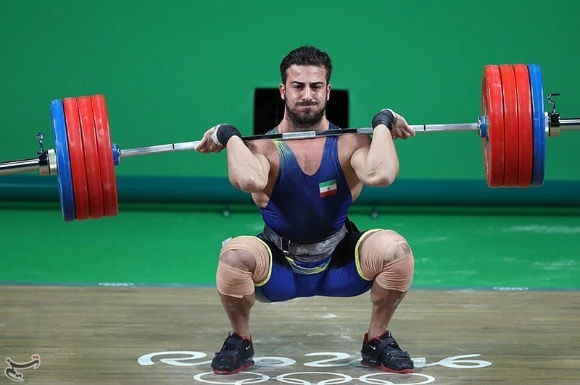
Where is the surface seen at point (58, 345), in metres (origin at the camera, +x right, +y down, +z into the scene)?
(-0.97, 0.64, 7.92)

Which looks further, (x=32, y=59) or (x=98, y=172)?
(x=32, y=59)

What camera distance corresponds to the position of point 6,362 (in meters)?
7.44

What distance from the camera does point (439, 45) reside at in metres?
15.4

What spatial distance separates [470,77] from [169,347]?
7.92 metres

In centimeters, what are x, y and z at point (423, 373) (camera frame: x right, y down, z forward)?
(51, 70, 730)

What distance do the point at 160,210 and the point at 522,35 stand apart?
10.8 ft

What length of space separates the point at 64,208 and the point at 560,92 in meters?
8.64

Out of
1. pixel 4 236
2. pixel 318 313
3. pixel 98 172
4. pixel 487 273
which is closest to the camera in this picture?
pixel 98 172

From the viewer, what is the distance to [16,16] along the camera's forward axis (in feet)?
50.8

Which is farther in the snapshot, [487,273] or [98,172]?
[487,273]

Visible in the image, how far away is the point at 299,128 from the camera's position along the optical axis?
7.61 meters

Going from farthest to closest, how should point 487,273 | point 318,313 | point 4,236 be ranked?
point 4,236
point 487,273
point 318,313

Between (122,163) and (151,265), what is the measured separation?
372 cm

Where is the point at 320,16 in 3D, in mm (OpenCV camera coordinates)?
(246, -1443, 15445)

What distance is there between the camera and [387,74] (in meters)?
15.5

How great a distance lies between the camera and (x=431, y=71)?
1545cm

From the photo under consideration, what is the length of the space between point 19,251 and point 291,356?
5.32m

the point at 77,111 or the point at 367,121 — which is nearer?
the point at 77,111

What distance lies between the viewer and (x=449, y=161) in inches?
617

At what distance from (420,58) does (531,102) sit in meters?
8.07

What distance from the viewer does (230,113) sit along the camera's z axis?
51.2ft

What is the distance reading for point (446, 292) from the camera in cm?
977
